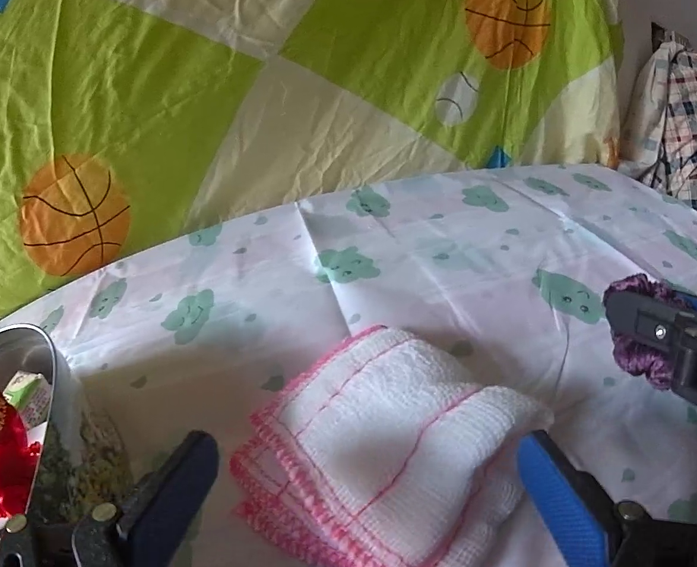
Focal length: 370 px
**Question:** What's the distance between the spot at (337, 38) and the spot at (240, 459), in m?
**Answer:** Somewhere around 0.374 meters.

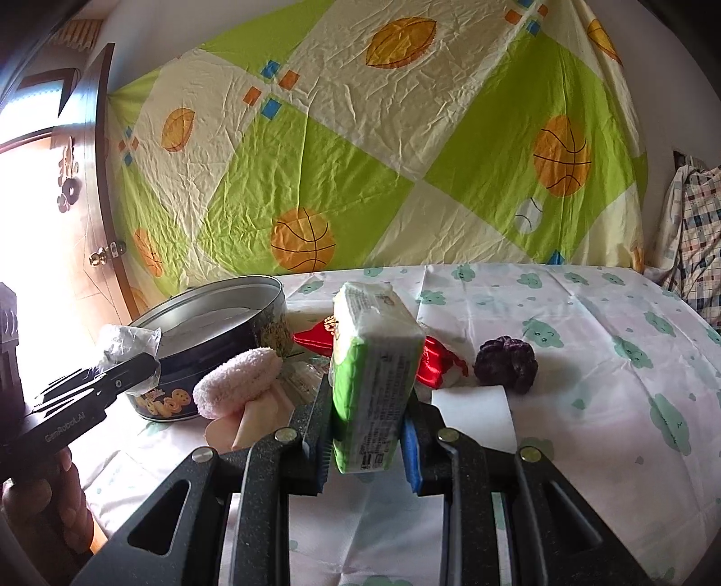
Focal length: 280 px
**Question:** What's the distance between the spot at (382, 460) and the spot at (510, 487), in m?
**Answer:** Somewhere around 0.054 meters.

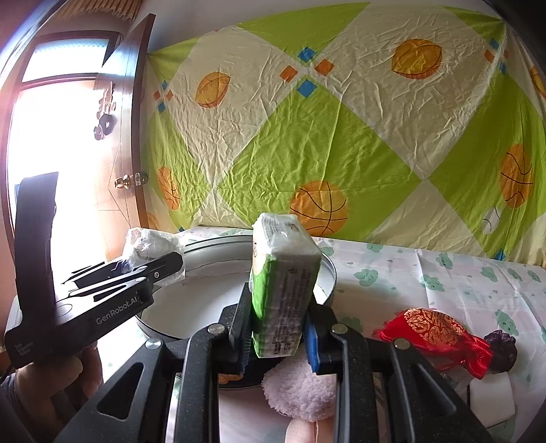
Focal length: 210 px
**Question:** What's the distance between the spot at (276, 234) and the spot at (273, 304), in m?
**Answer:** Somewhere around 0.031 meters.

